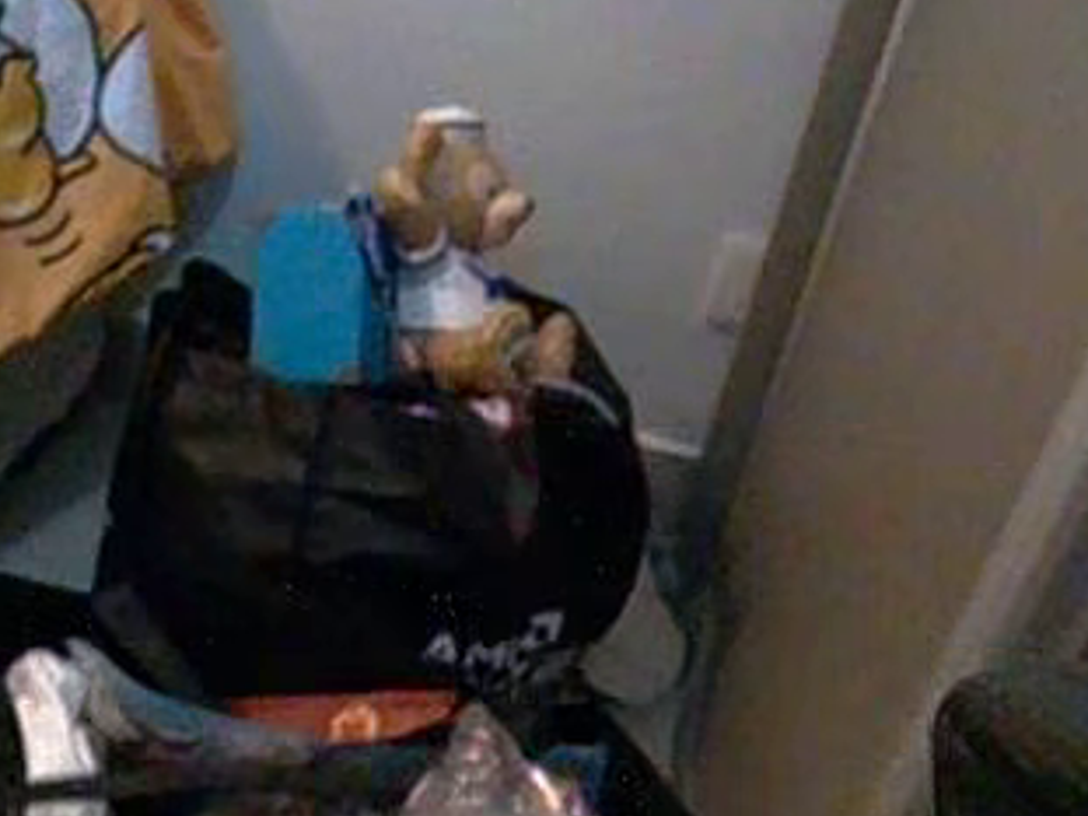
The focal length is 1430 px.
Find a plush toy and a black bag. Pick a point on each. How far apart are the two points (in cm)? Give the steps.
Plush toy: pixel (453, 208), depth ≈ 96.3 cm
Black bag: pixel (306, 537), depth ≈ 88.0 cm
Difference across the image ≈ 24.4 cm
Depth difference = 96.3 − 88.0 = 8.3 cm
Distance = √(difference across the image² + depth difference²) = √(24.4² + 8.3²) = 25.8 cm
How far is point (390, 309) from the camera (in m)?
0.972
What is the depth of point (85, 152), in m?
1.009
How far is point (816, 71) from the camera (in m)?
1.067
